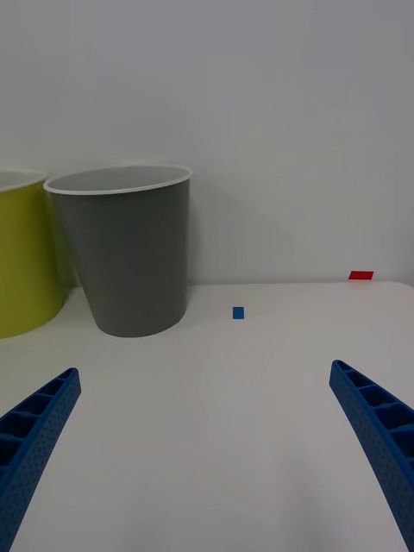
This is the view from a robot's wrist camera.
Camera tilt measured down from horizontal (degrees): 27
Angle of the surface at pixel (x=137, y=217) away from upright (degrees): 11
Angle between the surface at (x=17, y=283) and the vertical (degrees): 4
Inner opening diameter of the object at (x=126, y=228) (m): 0.193
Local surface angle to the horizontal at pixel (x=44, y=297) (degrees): 88
